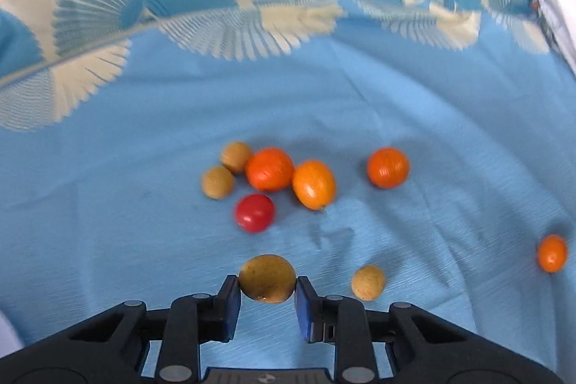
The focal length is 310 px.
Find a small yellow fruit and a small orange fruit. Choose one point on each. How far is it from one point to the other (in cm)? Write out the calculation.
Small yellow fruit: pixel (267, 278), depth: about 13.7 cm
Small orange fruit: pixel (313, 182), depth: about 23.8 cm
Gap across the image: about 6.2 cm
Depth gap = 23.8 - 13.7 = 10.1 cm
Distance = sqrt(gap across the image^2 + depth gap^2) = sqrt(6.2^2 + 10.1^2) = 11.9 cm
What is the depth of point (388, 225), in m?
0.244
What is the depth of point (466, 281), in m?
0.219
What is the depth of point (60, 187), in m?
0.261
